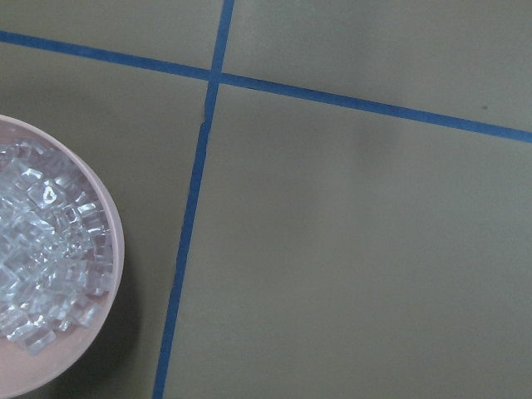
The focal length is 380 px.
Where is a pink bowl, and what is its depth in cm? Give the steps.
Pixel: (116, 241)
Edge pixels: (62, 145), (62, 373)
Size in pixels = 373 - 145 = 228 px
Actual size ≈ 15.8 cm
Depth = focal length · actual size / size in pixels = 380 · 15.8 / 228 = 26.3 cm
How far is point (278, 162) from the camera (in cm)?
36.6
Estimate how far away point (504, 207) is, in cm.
37.6
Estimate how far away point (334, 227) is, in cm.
37.0
